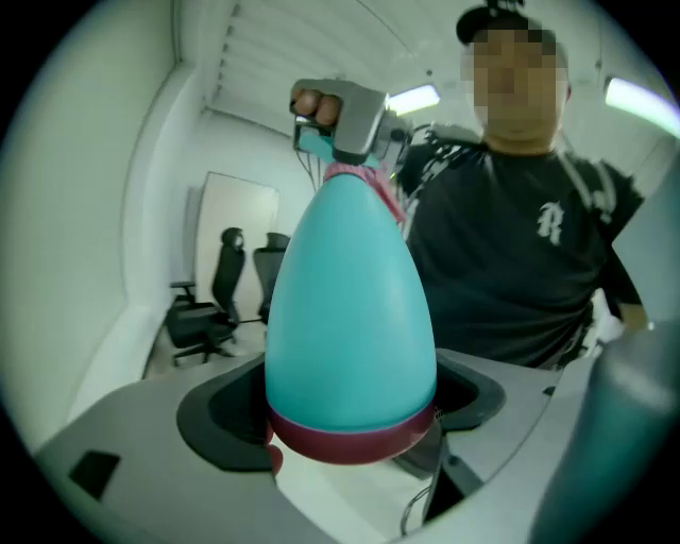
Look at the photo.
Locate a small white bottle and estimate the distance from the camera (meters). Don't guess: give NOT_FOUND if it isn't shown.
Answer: NOT_FOUND
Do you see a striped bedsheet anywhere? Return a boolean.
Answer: False
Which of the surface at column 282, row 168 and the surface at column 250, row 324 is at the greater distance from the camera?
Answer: The surface at column 282, row 168
